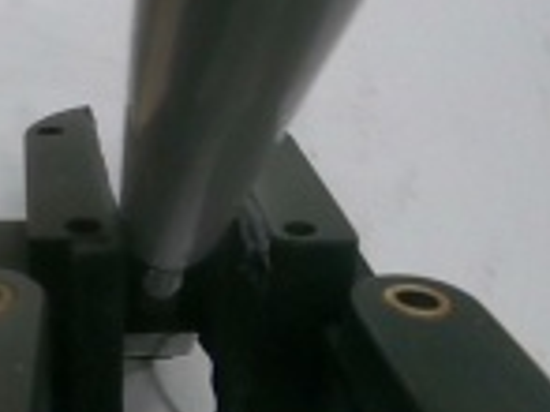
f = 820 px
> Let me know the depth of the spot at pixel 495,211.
Around 0.168 m.
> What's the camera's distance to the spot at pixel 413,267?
Around 0.152 m.
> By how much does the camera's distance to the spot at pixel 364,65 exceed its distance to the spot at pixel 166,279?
Around 0.068 m.
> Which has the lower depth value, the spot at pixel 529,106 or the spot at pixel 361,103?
The spot at pixel 361,103.
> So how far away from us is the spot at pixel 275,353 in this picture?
Around 0.088 m.
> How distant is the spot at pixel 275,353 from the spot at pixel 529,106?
Around 0.115 m.
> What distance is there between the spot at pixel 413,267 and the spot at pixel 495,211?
Around 0.026 m.
